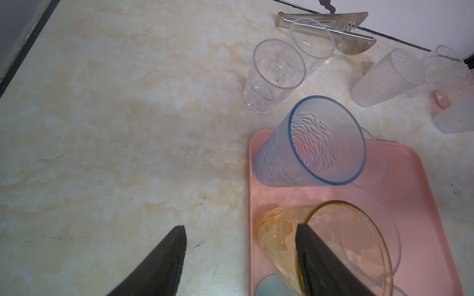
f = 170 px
<question>If you pull the salmon-pink tray at 427,275 toward the centre of the photo, on which side of it are you, right or left?</question>
<answer>Left.</answer>
<question>Which side of centre, left or right, is the only one the part of the salmon-pink tray at 427,275 is present in?</question>
<answer>Right.</answer>
<question>Panning which way, left or right, would be a mistake if you want the frosted tumbler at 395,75 centred in the shot?</question>
<answer>Left.</answer>
<question>To back off from the frosted tumbler, should the gripper head right or left in the camera's view?</question>
<answer>Left.</answer>
